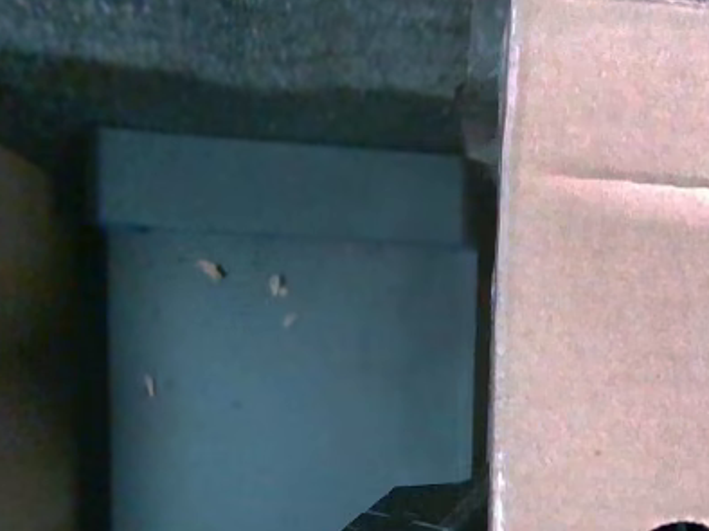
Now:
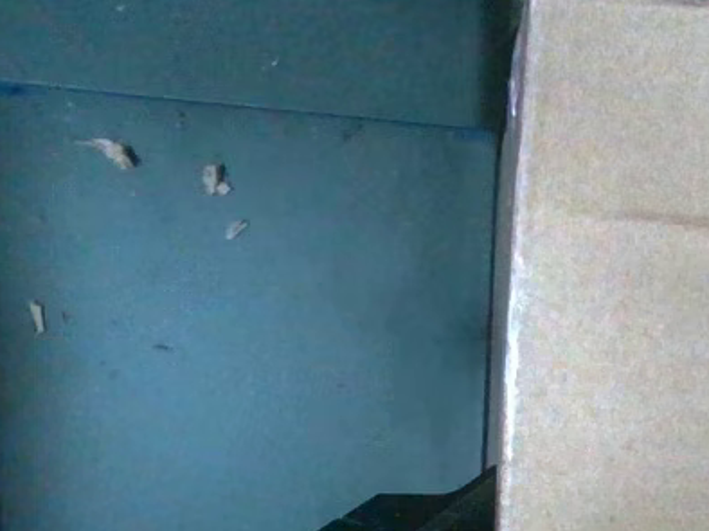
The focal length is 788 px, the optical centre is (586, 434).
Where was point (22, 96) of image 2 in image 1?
[150, 234]
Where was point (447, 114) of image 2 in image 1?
[442, 234]
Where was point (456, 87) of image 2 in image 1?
[447, 217]
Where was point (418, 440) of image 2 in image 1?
[422, 472]
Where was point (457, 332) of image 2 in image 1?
[451, 390]
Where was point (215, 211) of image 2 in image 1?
[277, 307]
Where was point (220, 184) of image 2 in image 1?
[281, 288]
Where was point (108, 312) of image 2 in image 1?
[199, 380]
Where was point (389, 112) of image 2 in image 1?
[401, 236]
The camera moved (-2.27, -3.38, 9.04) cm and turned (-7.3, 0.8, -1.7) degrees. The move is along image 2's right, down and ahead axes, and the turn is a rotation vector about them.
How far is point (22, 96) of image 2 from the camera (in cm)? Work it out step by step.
Match in image 1: (150, 234)
Lens distortion: too large to triangulate
Estimated depth ≈ 23.2 cm
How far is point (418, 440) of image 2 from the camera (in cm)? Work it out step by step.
Match in image 1: (422, 472)
Lens distortion: small
With the camera's turn undone = (422, 472) rotated by (7.3, -0.8, 1.7) degrees = (411, 366)
Disparity in y = 366 − 440 = -74 px
Pixels from centre = 366 − 434 = -68 px
Depth = (focal length × move down − pixels from centre × move ahead) ÷ disparity = (788 × (-3.38) − (-68) × 9.04) ÷ (-74) = (-2663.44 − (-614.72)) ÷ (-74) = -2048.72 ÷ (-74) = 27.7 cm
